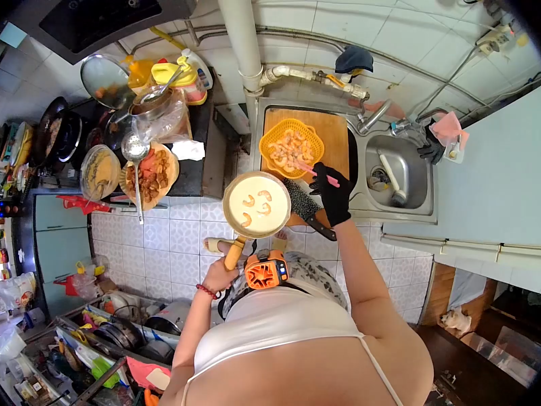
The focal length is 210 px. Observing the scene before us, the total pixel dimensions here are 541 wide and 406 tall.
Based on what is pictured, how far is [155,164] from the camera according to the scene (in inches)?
25.46

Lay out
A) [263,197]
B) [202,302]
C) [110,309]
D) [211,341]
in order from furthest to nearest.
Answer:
[110,309] > [263,197] > [202,302] > [211,341]

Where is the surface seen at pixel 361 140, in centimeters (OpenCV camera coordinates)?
(33.3, -23.0, 68.9)

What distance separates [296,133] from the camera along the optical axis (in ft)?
2.076

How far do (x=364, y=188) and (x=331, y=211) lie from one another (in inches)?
12.37

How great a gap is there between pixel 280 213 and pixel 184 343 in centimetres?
43.2

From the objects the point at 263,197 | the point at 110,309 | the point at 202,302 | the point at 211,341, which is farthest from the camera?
the point at 110,309

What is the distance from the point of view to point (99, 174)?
2.131 ft

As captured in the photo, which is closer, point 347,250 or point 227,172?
point 347,250

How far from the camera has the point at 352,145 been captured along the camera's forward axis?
68.7 cm

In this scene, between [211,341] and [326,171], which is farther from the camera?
[326,171]

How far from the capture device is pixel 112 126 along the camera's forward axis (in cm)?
65.9

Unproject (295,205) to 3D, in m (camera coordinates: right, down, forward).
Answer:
(0.076, 0.007, 0.624)

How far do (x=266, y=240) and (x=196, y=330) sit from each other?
1.043 meters

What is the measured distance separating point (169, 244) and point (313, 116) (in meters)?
1.299

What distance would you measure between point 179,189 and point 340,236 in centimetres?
53.9

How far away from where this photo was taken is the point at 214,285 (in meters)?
0.453

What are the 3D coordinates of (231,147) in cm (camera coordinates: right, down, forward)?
(-25.1, -36.0, 130.7)

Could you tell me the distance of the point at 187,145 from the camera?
0.657m

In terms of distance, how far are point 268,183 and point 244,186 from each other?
7.0 centimetres

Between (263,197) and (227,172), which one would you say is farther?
(227,172)

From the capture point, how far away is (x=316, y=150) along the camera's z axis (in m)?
0.611

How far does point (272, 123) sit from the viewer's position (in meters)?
0.663
